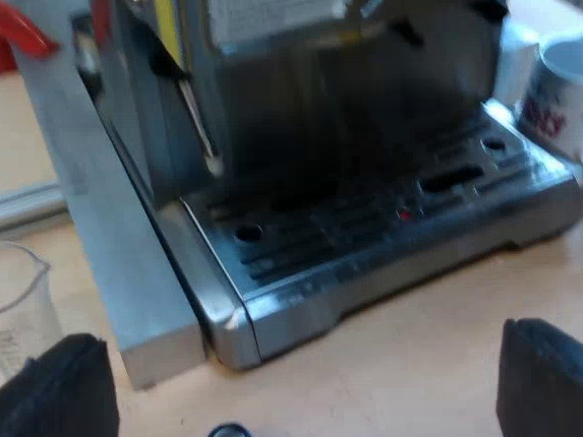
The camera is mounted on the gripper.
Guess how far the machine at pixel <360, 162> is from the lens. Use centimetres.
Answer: 49.2cm.
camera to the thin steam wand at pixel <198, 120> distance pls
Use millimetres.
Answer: 425mm.
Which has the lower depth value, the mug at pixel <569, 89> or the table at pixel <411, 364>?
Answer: The table.
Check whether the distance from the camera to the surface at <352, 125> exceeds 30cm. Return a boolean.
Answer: True
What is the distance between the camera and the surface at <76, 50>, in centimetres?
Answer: 60.3cm.
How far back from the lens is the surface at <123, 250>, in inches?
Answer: 16.8in.
